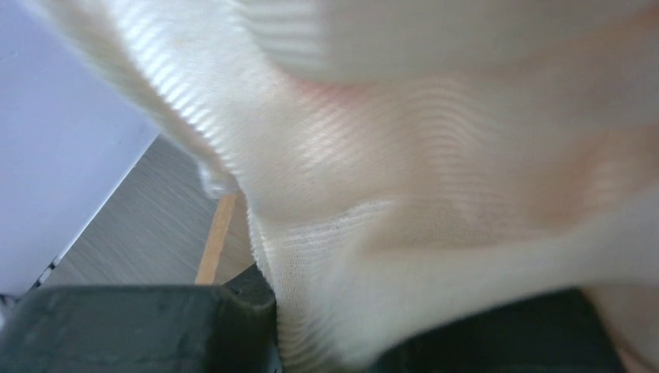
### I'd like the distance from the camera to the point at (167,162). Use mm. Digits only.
482

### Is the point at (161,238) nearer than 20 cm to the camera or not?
nope

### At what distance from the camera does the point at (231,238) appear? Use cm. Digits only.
20.0

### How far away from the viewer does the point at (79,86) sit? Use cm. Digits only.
47.5

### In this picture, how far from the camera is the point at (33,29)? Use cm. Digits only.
41.7

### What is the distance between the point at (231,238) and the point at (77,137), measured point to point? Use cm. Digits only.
44.7

